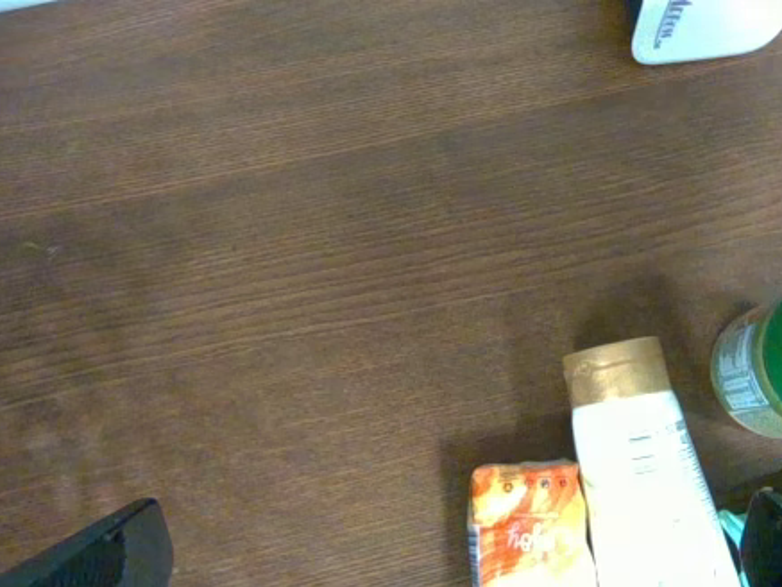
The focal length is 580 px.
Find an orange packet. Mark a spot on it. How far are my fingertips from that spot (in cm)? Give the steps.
Where the fingertips would meet: at (454, 530), depth ≈ 9.5 cm
Orange packet: at (532, 561), depth ≈ 26.2 cm
Ahead = object depth − fingertip depth = 26.2 − 9.5 = 16.7 cm
Right of the fingertips ≈ 3.3 cm
Down from the fingertips ≈ 7.3 cm
Distance = √(ahead² + right² + down²) = √(16.7² + 3.3² + 7.3²) = 18.5 cm
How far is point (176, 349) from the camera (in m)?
0.32
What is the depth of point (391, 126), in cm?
34.4
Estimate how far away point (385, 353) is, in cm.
31.4
